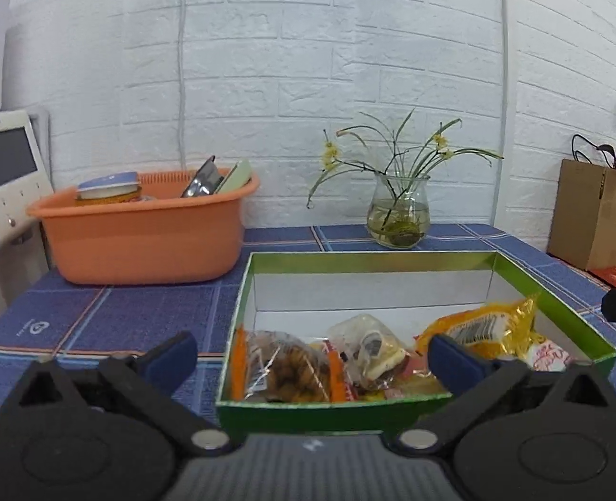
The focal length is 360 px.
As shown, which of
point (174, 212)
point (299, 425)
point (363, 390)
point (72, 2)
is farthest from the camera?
point (72, 2)

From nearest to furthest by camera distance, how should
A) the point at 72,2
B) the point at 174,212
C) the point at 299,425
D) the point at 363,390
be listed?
the point at 299,425 → the point at 363,390 → the point at 174,212 → the point at 72,2

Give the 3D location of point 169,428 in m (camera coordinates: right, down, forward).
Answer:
(-0.028, 0.036, 0.062)

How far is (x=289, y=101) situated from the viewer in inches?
24.00

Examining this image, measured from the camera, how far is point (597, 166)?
1.966 ft

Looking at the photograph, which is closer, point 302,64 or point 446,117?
point 302,64

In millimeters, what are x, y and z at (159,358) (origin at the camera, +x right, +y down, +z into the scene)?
(-49, 36, 106)

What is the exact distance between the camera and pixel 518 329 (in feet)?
0.650

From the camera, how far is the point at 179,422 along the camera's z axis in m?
0.064

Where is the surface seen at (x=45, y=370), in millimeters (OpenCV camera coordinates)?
(-71, 32, 73)

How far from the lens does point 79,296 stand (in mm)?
399

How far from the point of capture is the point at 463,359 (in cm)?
10.5

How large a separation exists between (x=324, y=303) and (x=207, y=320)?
127 mm

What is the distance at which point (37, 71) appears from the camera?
1.633 feet

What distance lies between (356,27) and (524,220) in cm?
59.6

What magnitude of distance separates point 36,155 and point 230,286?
50.0cm

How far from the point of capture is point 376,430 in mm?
175

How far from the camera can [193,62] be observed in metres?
0.558

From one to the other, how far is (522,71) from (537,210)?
1.142 ft

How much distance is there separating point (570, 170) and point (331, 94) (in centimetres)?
62.0

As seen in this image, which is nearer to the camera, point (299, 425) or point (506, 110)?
point (299, 425)

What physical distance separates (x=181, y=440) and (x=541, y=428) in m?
0.072

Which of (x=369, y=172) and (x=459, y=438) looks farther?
(x=369, y=172)
